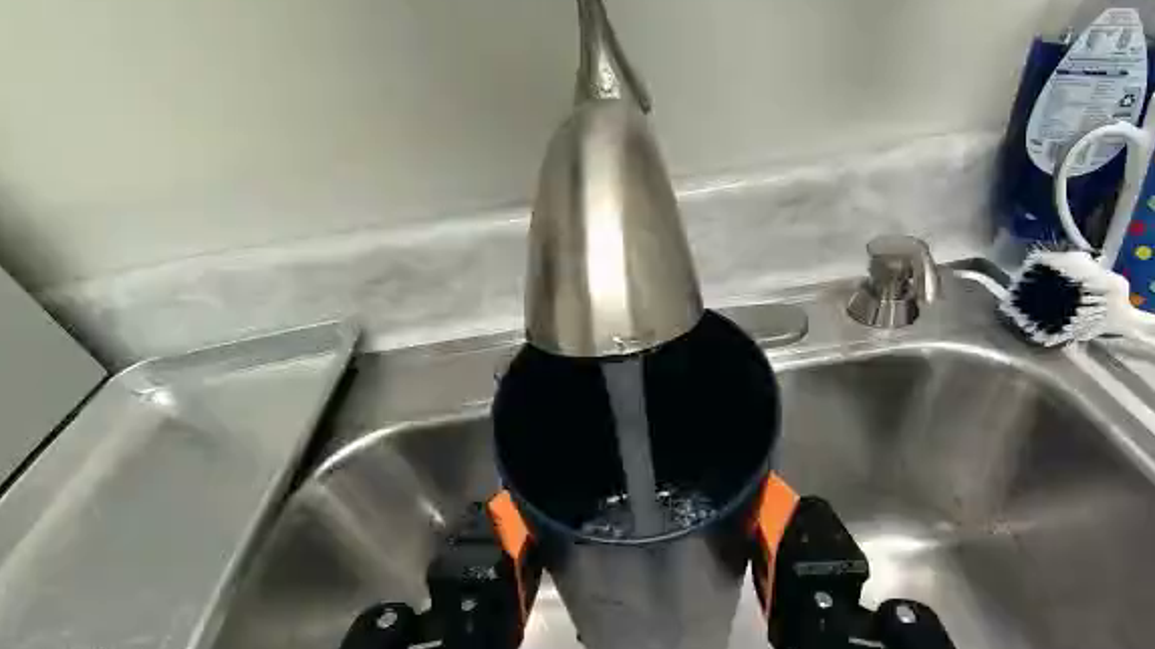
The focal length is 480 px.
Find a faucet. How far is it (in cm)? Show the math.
Position in the image: (879, 311)
Opposite edges: (884, 326), (913, 238)
Size in the image = sqrt((913 - 884)^2 + (326 - 238)^2) = 93 px
Actual size: about 7.2 cm
Depth = focal length * actual size / size in the image = 480 * 7.2 / 93 = 37.2 cm
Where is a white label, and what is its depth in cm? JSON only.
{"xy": [1095, 89], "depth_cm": 32.1}
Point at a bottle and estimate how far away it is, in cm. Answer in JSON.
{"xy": [1109, 45], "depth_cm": 30.4}
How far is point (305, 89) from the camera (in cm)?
35.4
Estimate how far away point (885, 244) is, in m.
0.361
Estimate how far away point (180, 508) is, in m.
0.337
